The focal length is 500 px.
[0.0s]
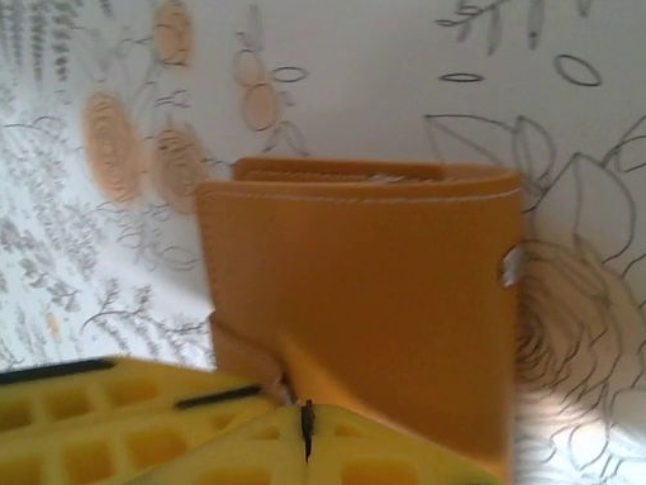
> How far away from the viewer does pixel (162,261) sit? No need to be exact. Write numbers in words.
seven inches
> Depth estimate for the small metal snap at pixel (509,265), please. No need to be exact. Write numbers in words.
three inches
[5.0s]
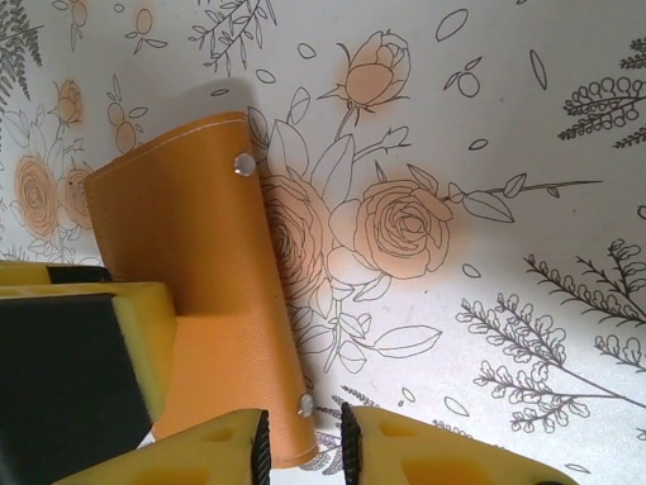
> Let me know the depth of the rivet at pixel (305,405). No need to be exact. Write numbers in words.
six inches
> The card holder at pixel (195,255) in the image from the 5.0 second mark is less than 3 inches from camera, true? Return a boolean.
false
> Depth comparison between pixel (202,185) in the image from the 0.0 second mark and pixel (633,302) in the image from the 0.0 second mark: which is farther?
pixel (202,185) in the image from the 0.0 second mark
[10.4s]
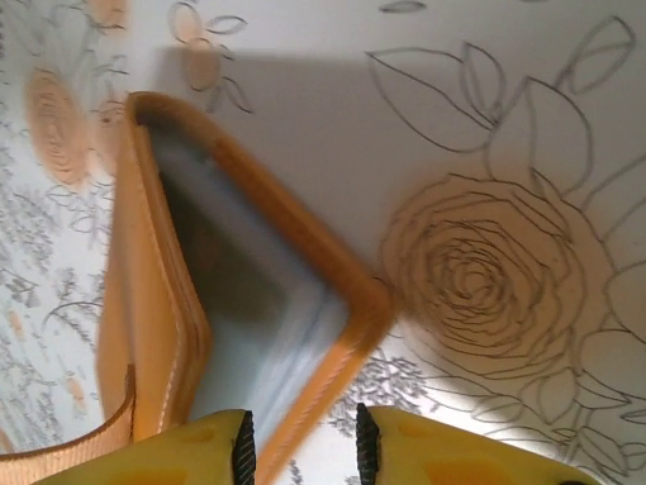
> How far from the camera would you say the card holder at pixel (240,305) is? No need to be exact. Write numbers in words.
five inches
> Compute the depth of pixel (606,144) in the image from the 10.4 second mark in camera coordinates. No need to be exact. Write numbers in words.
three inches
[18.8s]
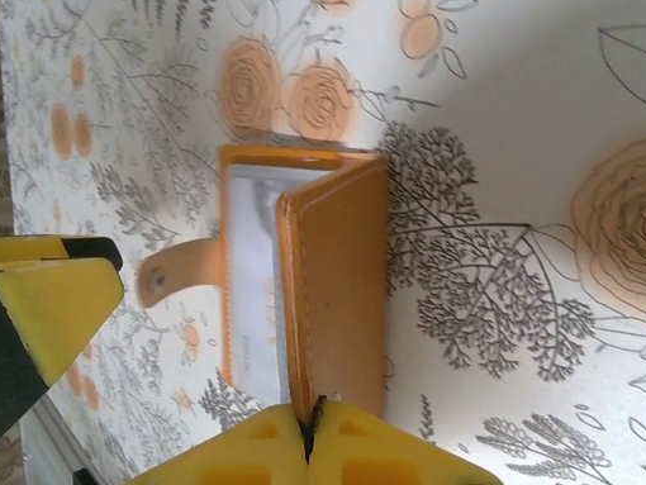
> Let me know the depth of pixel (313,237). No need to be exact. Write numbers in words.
four inches
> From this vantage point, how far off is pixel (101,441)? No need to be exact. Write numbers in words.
fifteen inches
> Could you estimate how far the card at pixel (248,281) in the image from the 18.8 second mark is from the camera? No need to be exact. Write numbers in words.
seven inches
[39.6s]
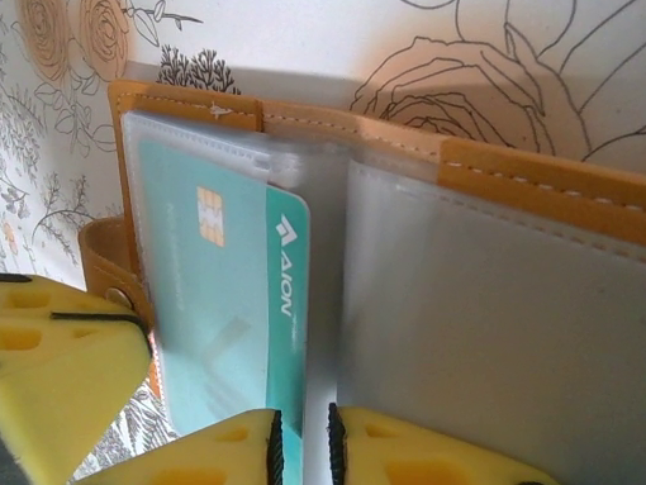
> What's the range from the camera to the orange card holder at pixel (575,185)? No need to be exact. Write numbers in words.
two inches
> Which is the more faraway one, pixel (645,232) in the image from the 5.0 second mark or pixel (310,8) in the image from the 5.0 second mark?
pixel (310,8) in the image from the 5.0 second mark
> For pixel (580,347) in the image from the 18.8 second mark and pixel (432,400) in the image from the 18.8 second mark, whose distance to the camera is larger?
pixel (432,400) in the image from the 18.8 second mark
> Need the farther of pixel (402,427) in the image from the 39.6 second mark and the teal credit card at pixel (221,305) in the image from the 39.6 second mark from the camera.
the teal credit card at pixel (221,305) in the image from the 39.6 second mark
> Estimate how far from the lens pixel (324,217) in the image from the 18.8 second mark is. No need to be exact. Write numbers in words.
four inches
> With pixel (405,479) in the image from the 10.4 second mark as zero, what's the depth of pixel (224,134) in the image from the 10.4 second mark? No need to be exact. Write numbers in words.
two inches
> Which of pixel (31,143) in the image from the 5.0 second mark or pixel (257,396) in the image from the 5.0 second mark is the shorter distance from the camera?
pixel (257,396) in the image from the 5.0 second mark
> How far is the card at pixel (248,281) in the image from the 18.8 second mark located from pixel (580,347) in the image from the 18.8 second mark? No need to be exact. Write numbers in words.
four inches
